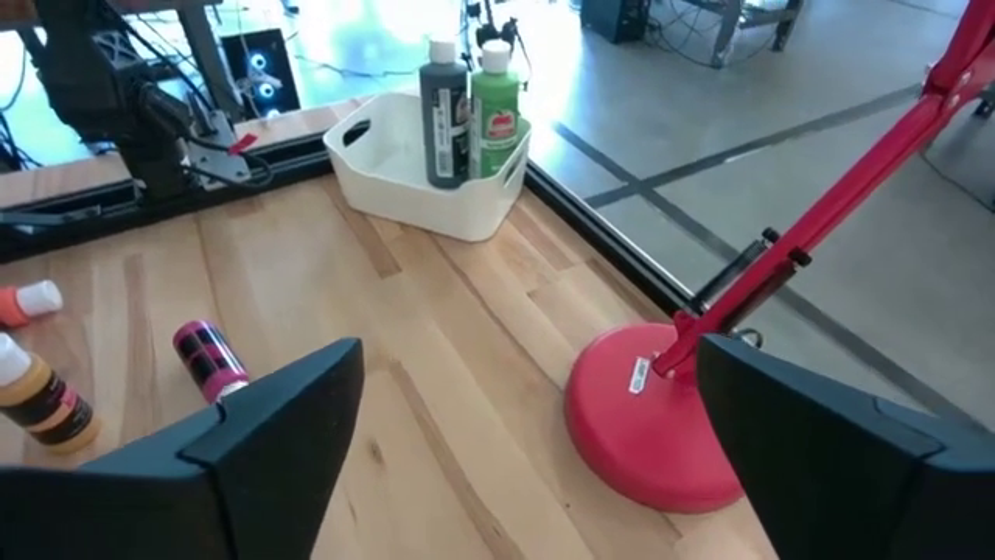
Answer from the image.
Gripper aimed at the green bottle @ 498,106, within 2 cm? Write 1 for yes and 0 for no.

0

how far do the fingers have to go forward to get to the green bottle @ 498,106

42.7 cm

